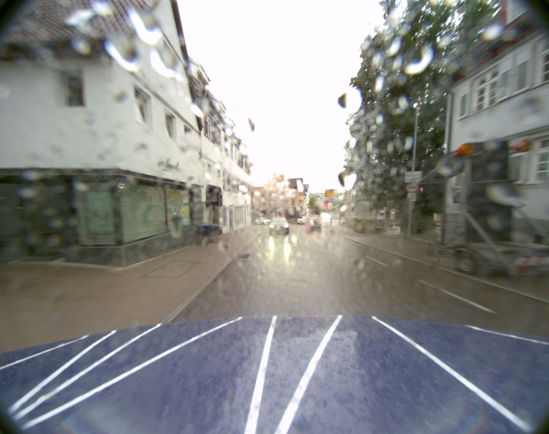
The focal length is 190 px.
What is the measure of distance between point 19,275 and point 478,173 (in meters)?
11.9

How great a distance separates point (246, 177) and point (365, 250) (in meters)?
20.6

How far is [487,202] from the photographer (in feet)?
16.9

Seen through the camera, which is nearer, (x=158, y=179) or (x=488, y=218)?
(x=488, y=218)

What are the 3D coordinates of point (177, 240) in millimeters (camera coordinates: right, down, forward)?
(-4248, 932, 8380)

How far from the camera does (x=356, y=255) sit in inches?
327

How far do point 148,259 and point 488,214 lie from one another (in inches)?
400

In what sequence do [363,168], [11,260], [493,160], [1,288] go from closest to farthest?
[1,288]
[493,160]
[11,260]
[363,168]

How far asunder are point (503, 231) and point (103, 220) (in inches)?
537

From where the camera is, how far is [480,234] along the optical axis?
479 centimetres

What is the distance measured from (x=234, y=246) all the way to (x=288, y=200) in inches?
2010

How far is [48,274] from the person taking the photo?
4.83 m

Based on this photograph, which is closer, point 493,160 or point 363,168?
point 493,160

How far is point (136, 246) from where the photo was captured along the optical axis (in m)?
6.05

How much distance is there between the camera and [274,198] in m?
56.9

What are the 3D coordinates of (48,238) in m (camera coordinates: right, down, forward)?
(-9.57, 0.82, 8.13)

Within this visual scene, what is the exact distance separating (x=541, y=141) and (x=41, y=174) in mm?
13880

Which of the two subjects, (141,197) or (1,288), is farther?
(141,197)

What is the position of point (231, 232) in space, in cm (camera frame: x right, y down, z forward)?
(-414, 129, 1822)

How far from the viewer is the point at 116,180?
5224 mm

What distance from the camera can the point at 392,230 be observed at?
24.5m

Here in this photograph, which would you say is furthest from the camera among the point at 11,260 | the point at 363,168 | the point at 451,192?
the point at 363,168

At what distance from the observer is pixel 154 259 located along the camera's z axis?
22.3ft
